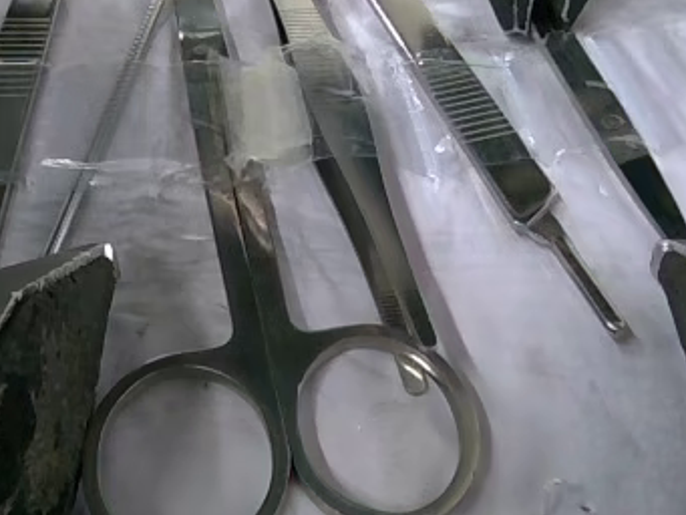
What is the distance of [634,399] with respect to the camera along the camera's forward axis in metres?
0.097

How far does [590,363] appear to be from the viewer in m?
0.101

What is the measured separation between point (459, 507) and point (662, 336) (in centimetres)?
3.6

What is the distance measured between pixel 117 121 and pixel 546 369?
0.076m

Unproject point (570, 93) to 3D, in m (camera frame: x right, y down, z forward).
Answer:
(0.038, -0.028, 0.133)

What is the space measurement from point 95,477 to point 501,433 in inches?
1.85

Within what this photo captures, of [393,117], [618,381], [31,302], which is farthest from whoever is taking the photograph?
[393,117]

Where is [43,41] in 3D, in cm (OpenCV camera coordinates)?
(-5.4, -3.9, 13.9)

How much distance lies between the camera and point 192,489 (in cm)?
8.9

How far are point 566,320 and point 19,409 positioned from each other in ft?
0.222

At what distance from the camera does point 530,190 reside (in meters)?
0.116

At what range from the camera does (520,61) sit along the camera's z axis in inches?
5.52

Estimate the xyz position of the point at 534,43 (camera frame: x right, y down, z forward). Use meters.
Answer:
(0.035, -0.039, 0.144)

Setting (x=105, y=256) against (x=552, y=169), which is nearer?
(x=105, y=256)

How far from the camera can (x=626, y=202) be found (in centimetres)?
11.7

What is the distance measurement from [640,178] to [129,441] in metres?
0.082

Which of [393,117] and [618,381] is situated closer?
[618,381]

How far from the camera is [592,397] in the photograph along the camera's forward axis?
0.320 ft

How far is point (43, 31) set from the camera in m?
0.141

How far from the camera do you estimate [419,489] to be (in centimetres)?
9.0

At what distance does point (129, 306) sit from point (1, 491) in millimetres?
40

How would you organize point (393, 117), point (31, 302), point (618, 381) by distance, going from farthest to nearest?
point (393, 117)
point (618, 381)
point (31, 302)

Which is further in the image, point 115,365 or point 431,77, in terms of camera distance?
point 431,77
